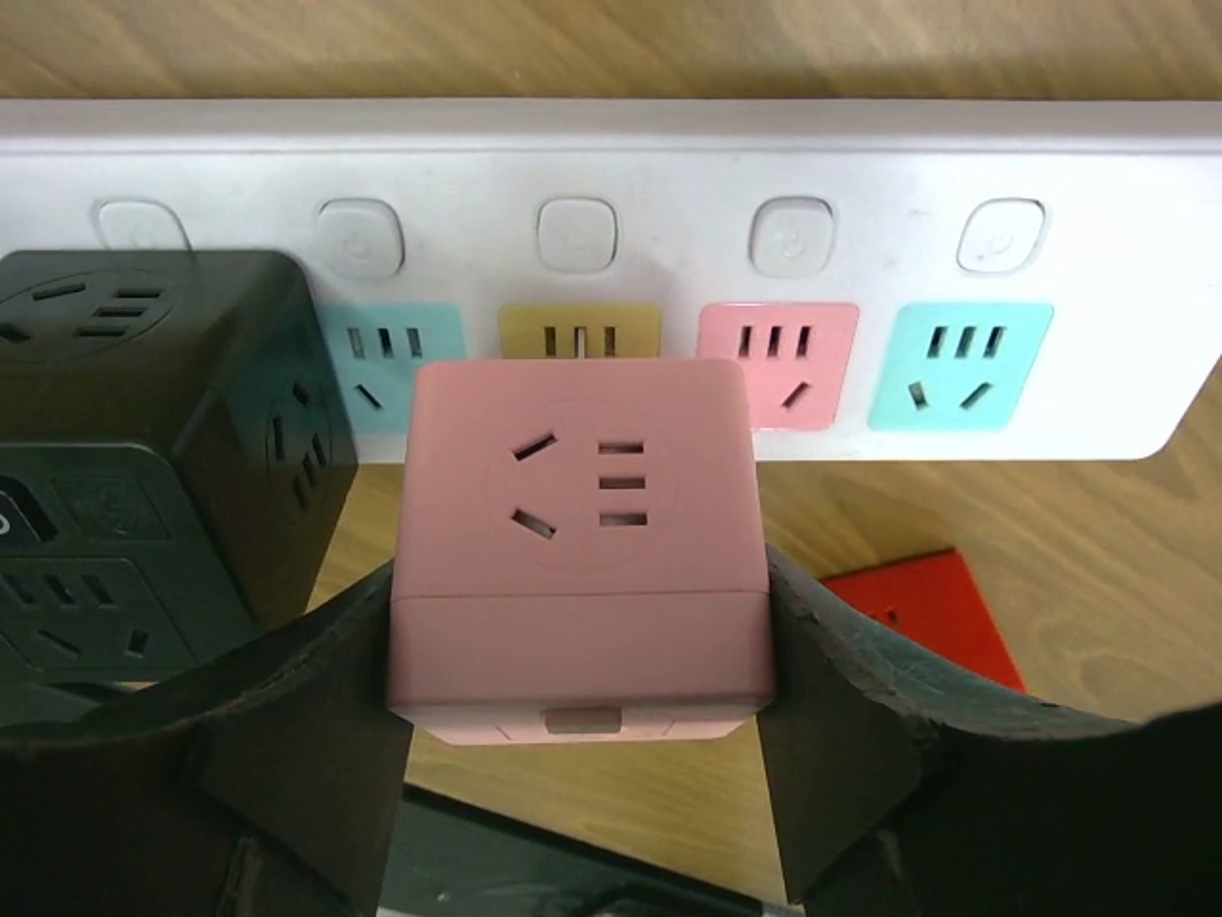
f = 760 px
Numbering the items starting from the image's left edge, which gets number 1, the white power strip or the pink cube @ <579, 600>?

the pink cube

Poking the white power strip so it drifts toward the pink cube @ <579, 600>: left or right side, as the camera sees it?

right

